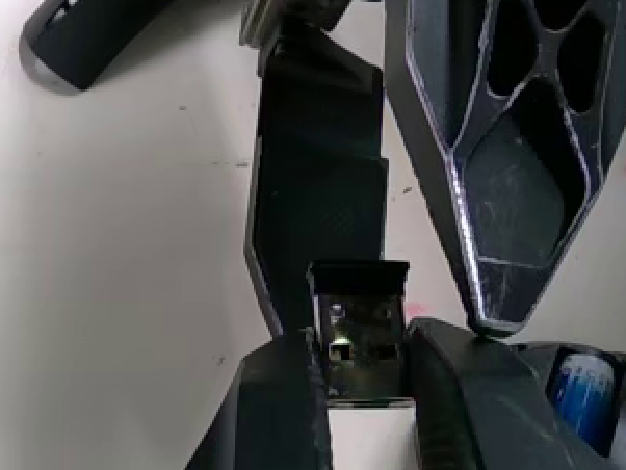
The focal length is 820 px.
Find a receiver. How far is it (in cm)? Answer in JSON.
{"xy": [362, 342], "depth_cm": 9.6}
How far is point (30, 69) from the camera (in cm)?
32.6
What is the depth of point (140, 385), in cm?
22.1
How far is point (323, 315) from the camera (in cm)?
9.7
